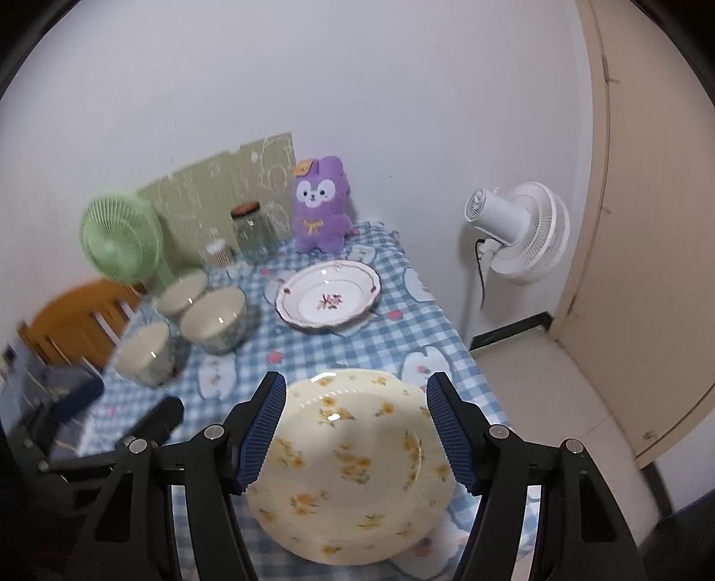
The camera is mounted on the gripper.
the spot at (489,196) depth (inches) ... 21.8
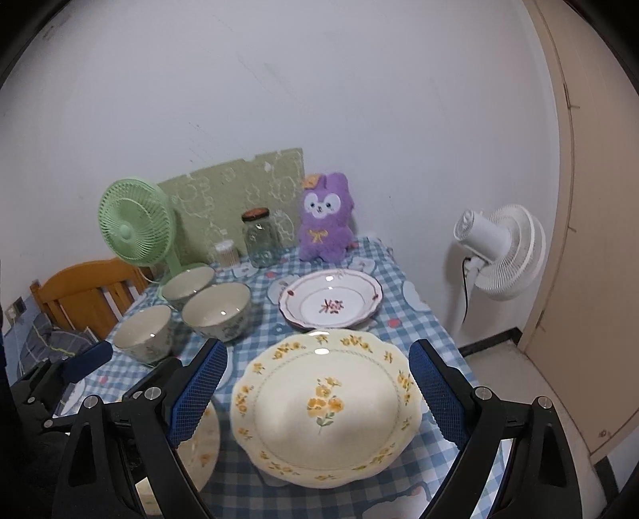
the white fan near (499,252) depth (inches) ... 20.8
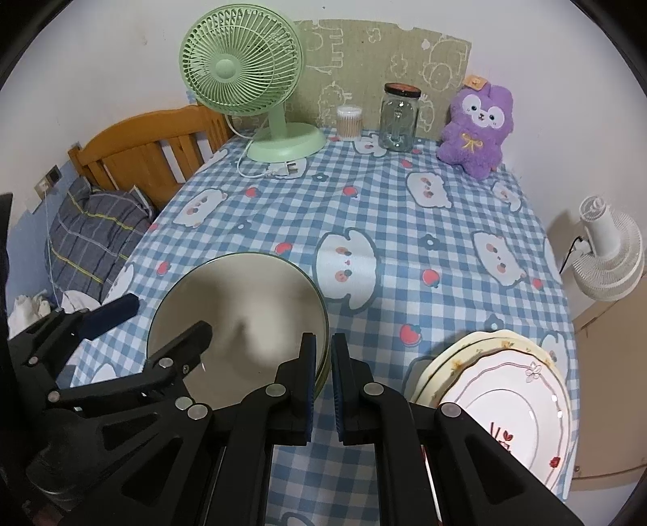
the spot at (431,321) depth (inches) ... 9.9
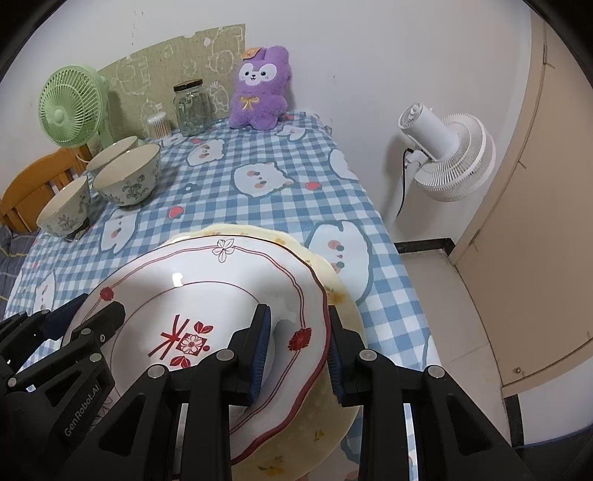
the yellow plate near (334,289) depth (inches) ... 6.2
